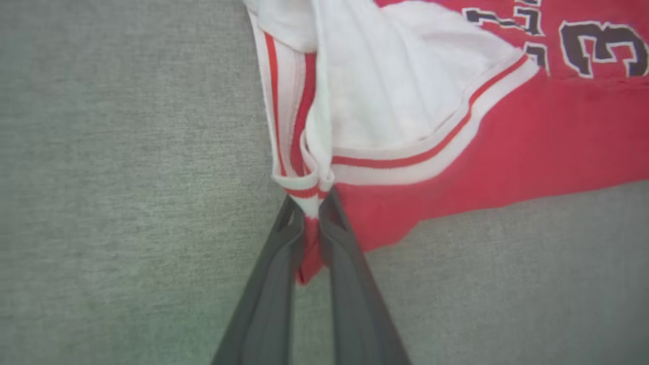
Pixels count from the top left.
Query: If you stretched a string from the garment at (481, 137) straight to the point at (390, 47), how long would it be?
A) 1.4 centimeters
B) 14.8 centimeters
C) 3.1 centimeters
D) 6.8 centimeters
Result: D)
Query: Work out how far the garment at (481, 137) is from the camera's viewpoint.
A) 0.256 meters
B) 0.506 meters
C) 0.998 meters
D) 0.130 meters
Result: D)
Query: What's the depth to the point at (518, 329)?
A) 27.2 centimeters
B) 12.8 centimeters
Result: B)
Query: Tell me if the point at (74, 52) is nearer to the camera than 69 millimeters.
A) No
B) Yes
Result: A)
